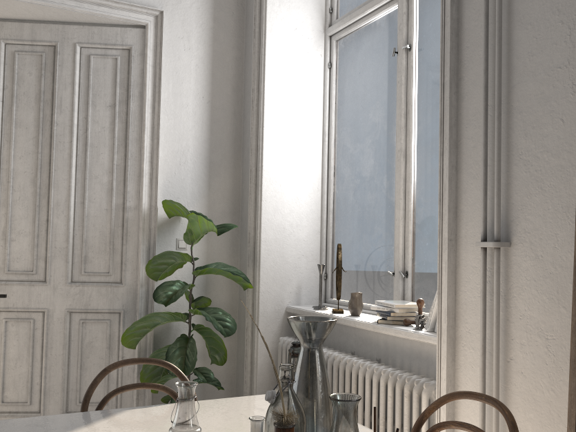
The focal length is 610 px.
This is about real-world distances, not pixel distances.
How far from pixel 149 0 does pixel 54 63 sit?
77 centimetres

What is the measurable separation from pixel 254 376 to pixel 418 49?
230 centimetres

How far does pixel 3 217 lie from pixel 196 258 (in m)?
1.33

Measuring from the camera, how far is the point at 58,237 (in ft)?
13.3

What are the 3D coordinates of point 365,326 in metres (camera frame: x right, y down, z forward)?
(0.42, 0.60, 3.29)

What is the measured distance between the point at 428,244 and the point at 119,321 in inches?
82.7

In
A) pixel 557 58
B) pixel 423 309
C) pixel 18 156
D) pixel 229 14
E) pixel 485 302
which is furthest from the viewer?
pixel 229 14

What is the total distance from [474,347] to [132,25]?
3.16m

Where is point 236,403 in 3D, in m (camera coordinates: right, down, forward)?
(-0.18, 0.66, 2.14)

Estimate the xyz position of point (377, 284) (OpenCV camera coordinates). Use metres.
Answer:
(0.55, 0.42, 3.73)

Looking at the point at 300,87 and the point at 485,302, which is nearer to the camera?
the point at 485,302

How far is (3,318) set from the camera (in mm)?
4037

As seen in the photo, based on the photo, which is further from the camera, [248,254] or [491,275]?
[248,254]

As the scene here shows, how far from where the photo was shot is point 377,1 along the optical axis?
149 inches

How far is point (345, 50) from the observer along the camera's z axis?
4.21 metres

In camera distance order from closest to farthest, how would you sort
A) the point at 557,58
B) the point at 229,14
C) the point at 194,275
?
the point at 557,58, the point at 194,275, the point at 229,14

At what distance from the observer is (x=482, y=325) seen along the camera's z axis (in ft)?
7.19

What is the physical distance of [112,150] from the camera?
13.6 ft

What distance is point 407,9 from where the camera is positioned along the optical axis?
3.55 meters

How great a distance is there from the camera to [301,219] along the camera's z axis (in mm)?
4226

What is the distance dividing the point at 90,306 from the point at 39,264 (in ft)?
1.41

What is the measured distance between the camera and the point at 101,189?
4.12 m

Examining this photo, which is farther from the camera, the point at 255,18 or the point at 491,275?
the point at 255,18
